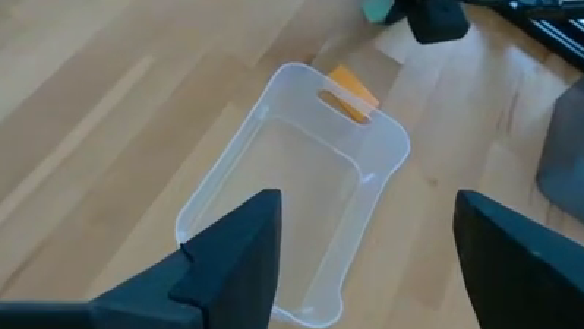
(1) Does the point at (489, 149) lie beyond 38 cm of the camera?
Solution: yes
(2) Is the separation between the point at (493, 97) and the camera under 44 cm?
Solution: no
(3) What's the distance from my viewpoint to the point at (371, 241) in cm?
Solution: 47.2 cm
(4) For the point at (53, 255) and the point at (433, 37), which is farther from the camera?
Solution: the point at (433, 37)
